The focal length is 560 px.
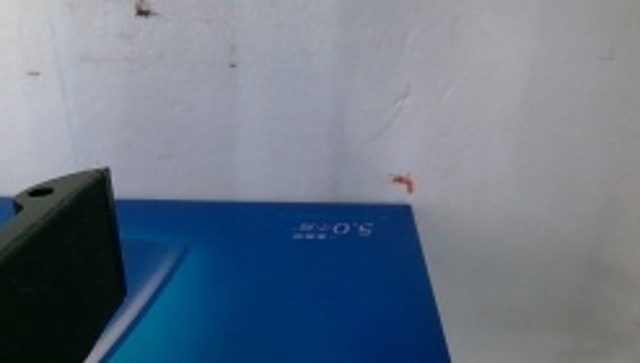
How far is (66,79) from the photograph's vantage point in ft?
0.817

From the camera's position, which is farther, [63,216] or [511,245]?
[511,245]

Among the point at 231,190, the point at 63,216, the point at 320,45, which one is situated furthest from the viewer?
the point at 231,190

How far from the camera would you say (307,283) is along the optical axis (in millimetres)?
198

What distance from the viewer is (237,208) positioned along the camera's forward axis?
25.8 centimetres

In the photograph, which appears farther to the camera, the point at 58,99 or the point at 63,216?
the point at 58,99

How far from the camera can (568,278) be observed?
0.276 meters

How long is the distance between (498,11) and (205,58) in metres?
0.126

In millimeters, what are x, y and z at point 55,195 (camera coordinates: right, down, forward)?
(-40, 2, 86)

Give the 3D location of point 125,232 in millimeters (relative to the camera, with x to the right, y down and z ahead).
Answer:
(-80, 21, 236)

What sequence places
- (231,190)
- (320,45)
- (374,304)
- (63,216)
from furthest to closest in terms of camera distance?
(231,190) → (320,45) → (374,304) → (63,216)

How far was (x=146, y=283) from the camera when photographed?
0.652 feet

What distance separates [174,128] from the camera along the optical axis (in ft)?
0.837

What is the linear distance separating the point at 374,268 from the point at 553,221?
108 mm

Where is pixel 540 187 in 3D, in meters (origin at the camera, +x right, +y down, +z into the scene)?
(0.103, 0.003, 0.259)

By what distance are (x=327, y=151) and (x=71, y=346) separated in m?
0.181

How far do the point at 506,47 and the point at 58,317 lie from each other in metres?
0.210

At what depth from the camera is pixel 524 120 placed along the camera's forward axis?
24.8 centimetres

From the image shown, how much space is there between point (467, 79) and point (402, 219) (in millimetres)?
67

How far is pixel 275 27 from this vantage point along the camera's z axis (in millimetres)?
238

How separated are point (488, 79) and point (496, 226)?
0.235 feet

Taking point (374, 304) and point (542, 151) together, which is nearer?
point (374, 304)

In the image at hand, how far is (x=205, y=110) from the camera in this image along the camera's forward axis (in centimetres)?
25.2
